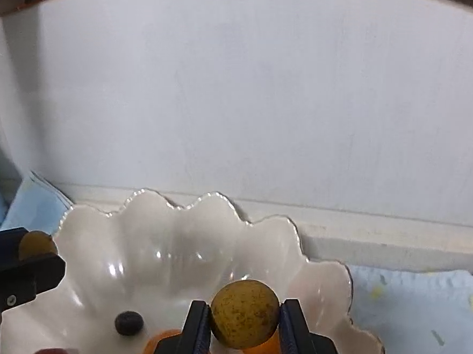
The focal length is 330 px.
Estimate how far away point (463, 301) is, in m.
0.240
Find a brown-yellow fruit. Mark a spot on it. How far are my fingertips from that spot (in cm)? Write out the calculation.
Where the fingertips would meet: at (247, 311), depth ≈ 12.9 cm
Brown-yellow fruit: at (244, 307), depth ≈ 11.3 cm
Forward = object depth - fingertip depth = 11.3 - 12.9 = -1.6 cm
Right of the fingertips ≈ -0.1 cm
Down from the fingertips ≈ -0.6 cm
Distance = √(forward² + right² + down²) = √((-1.6)² + (-0.1)² + (-0.6)²) = 1.7 cm
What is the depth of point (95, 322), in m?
0.243
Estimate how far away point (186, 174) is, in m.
0.282
